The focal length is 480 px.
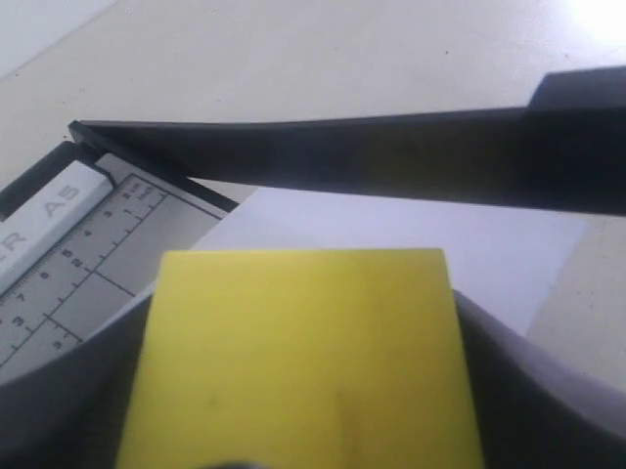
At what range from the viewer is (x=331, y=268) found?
0.103 metres

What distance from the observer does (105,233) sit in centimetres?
20.2

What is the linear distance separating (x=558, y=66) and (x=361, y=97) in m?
0.114

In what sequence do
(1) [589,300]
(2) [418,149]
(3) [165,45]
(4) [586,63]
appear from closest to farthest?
(2) [418,149] < (1) [589,300] < (4) [586,63] < (3) [165,45]

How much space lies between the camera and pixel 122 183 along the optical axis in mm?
217

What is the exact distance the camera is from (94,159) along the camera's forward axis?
8.95 inches

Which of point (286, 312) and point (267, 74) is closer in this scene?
point (286, 312)

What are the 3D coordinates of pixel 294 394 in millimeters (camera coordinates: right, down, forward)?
(-3, 33, 87)

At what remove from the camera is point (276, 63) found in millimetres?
303

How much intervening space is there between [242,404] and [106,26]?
0.345 m

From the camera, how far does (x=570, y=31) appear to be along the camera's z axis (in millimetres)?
297

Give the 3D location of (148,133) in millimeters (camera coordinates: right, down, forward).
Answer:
(-68, -33, 200)

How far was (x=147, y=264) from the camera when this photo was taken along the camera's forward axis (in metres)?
0.193

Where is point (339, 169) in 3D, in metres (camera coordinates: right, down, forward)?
(0.009, -0.013, 0.142)

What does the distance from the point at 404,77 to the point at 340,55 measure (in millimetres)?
45

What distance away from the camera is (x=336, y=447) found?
8.2 cm

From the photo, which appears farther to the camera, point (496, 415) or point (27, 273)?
point (27, 273)

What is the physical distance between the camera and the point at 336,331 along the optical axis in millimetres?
94

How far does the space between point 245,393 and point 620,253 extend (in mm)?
200

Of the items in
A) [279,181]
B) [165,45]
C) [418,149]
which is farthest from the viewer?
[165,45]

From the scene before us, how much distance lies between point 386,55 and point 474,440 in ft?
0.901

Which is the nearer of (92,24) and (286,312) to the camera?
(286,312)

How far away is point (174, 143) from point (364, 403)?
15.1 centimetres
